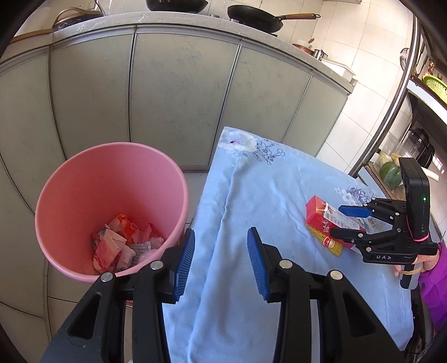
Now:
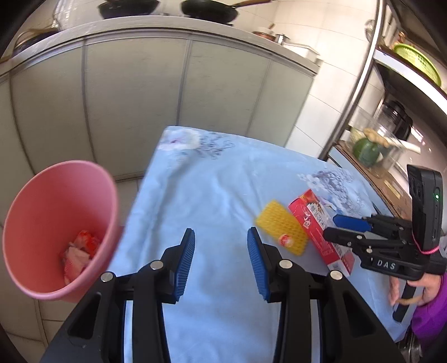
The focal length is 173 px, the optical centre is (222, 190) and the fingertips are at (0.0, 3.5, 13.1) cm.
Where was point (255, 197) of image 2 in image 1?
[304, 202]
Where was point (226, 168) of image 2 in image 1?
[280, 173]
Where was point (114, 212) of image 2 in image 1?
[187, 198]
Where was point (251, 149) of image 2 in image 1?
[298, 160]
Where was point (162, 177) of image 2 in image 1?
[228, 173]
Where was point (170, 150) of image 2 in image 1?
[231, 149]
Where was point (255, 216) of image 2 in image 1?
[305, 219]
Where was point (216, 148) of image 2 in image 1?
[270, 154]
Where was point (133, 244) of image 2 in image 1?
[207, 231]
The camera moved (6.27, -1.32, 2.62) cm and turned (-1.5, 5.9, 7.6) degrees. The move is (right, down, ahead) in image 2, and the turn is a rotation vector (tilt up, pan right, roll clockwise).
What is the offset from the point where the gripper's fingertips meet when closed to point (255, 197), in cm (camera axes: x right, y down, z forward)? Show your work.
Match in image 1: (304, 202)
Lens distortion: too large to triangulate
Estimated depth ≈ 25.8 cm
Right of the camera = (x − centre x) × depth ÷ focal length = (255 − 222) × 25.8 ÷ 173 = 4.9 cm
Down from the camera = (y − centre y) × depth ÷ focal length = (197 − 190) × 25.8 ÷ 173 = 1.0 cm
Offset = (right, down, depth) − fingertips = (4.9, 1.0, 25.8) − (0.0, 3.5, 13.1) = (4.9, -2.5, 12.7) cm
Would the fingertips close on that exact spot? no
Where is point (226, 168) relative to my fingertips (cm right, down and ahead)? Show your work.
Match in image 1: (280, 173)
Lens distortion: too large to triangulate
Estimated depth ≈ 28.9 cm
Right of the camera = (x − centre x) × depth ÷ focal length = (226 − 222) × 28.9 ÷ 173 = 0.7 cm
Down from the camera = (y − centre y) × depth ÷ focal length = (168 − 190) × 28.9 ÷ 173 = -3.7 cm
Offset = (right, down, depth) − fingertips = (0.7, -3.7, 28.9) − (0.0, 3.5, 13.1) = (0.7, -7.2, 15.8) cm
Would the fingertips close on that exact spot? no
